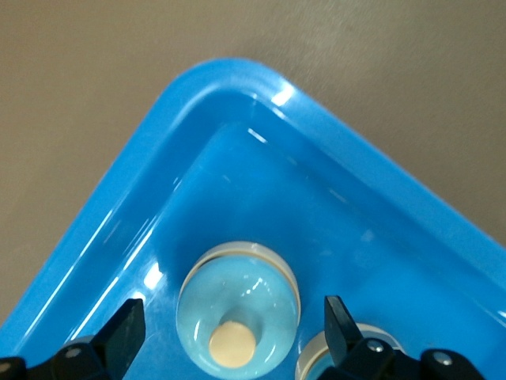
[INFO] the cream button distance (gripper tips): 3 cm
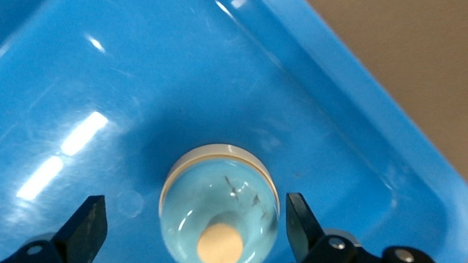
[INFO] the blue bell distance (gripper tips): 3 cm
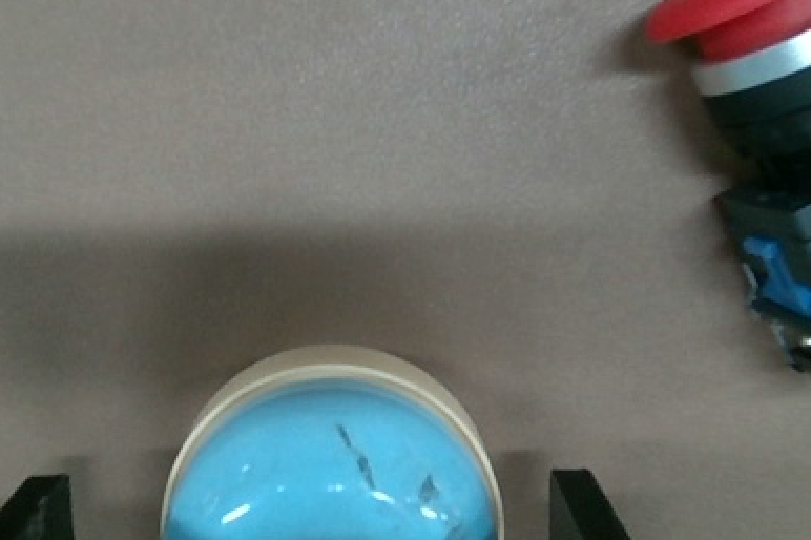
[INFO] the blue bell located at (x=333, y=536) distance (gripper tips): 4 cm
